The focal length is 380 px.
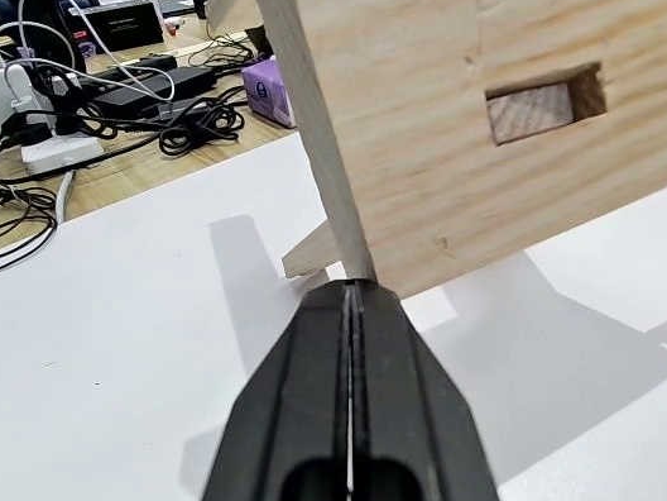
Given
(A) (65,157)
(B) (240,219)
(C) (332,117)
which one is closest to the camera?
(C) (332,117)

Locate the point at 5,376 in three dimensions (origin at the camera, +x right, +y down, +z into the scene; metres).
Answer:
(-0.228, 0.088, 0.272)

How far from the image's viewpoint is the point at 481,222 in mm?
102

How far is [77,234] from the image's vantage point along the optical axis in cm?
41.1

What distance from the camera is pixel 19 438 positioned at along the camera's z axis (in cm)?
23.4

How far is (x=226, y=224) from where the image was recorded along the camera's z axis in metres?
0.40

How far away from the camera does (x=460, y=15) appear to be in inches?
3.48

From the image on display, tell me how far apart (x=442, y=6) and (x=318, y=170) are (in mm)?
48

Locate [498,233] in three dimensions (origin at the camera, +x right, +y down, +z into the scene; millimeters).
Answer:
(46, -5, 104)

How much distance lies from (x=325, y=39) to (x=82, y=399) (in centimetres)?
27.2

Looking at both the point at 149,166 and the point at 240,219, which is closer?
the point at 240,219

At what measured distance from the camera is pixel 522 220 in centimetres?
10.4

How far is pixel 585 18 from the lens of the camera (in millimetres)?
94

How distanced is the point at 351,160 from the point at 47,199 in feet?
1.69

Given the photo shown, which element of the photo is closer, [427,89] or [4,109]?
[427,89]

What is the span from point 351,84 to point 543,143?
0.05m

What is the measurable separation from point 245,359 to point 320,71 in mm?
220

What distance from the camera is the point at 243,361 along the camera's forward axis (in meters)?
0.26

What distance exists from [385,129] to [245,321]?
0.765 feet

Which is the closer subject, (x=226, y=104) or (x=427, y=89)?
(x=427, y=89)

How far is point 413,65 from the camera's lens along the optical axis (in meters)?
0.09

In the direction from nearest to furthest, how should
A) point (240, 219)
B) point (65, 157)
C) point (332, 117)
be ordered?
1. point (332, 117)
2. point (240, 219)
3. point (65, 157)

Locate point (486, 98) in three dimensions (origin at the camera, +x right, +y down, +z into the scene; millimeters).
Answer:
(38, -37, 95)
